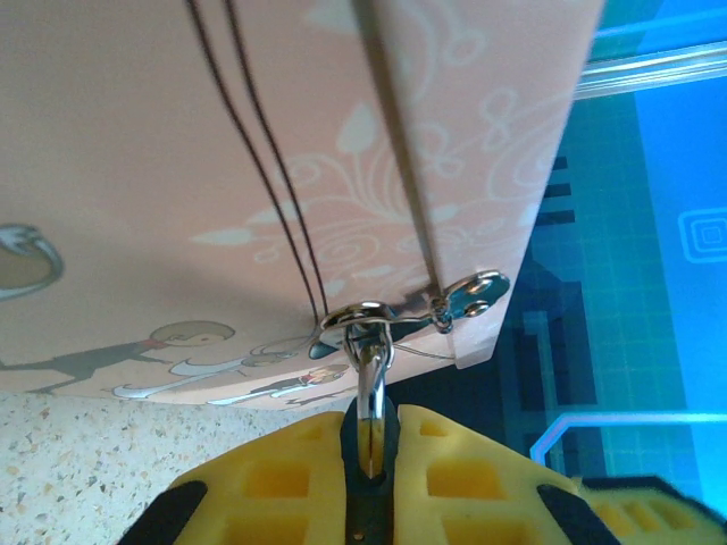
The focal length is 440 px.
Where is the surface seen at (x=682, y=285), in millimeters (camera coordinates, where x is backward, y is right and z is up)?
(-614, 447, -19)

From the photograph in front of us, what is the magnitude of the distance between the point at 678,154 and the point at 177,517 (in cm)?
79.2

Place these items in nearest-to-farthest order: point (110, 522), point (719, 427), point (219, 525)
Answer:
point (219, 525) < point (110, 522) < point (719, 427)

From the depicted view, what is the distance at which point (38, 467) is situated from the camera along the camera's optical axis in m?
0.12

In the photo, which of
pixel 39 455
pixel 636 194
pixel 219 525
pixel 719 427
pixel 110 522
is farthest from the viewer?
pixel 636 194

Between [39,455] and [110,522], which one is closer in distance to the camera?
[39,455]

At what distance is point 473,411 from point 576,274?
0.25m

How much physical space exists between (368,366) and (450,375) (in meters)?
0.62

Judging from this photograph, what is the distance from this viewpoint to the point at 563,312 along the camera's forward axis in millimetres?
642

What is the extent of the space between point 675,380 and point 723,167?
0.31 metres

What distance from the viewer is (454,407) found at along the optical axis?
650 millimetres

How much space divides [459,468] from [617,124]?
75.5 centimetres

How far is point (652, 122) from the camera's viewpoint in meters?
0.66

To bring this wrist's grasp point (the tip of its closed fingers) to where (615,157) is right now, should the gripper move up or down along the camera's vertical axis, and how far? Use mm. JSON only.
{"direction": "up", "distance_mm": 208}

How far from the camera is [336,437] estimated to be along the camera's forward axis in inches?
3.04

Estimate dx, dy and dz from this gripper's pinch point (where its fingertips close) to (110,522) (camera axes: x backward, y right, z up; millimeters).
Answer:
(-50, -84, -48)

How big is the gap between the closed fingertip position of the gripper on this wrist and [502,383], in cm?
59.9

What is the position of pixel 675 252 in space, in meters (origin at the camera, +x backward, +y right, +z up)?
(-0.623, 0.444, 0.027)

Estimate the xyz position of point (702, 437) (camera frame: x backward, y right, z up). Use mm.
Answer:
(-577, 447, -219)

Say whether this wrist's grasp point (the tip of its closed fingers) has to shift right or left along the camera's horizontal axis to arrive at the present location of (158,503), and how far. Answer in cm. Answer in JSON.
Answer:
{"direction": "left", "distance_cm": 2.9}

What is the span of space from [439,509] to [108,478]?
0.13 m

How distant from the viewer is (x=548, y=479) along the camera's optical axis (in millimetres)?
63

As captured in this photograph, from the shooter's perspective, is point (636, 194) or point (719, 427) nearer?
point (719, 427)

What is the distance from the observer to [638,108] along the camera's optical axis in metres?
0.67

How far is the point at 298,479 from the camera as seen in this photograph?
6.8 centimetres

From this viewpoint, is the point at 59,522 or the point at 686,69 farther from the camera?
the point at 686,69

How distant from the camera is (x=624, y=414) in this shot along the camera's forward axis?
0.60 meters
